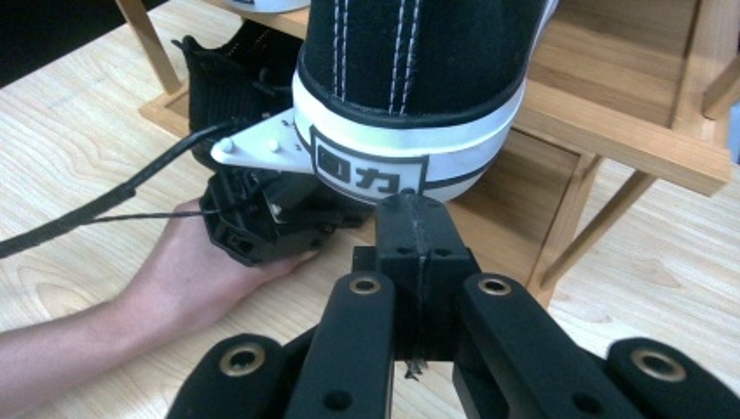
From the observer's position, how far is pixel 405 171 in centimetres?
13.2

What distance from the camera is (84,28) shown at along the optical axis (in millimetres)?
594

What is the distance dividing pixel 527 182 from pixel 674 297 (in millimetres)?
153

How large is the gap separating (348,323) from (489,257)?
0.288 m

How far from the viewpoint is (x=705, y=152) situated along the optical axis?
0.487 feet

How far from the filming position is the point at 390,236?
3.47 inches

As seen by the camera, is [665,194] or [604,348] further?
[665,194]

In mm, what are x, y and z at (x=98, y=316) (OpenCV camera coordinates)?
(-169, 67, 235)

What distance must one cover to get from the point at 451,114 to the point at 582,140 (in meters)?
0.072

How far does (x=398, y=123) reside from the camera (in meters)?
0.126

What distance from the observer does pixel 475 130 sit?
0.426 feet

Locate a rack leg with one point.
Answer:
[580,231]

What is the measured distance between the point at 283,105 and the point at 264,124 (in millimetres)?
59

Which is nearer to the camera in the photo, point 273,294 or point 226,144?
point 226,144

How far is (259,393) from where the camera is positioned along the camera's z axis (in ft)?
0.170

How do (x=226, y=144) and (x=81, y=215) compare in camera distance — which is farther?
(x=81, y=215)

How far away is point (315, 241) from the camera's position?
27.8 cm

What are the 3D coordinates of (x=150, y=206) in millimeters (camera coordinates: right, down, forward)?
(-210, -2, 362)
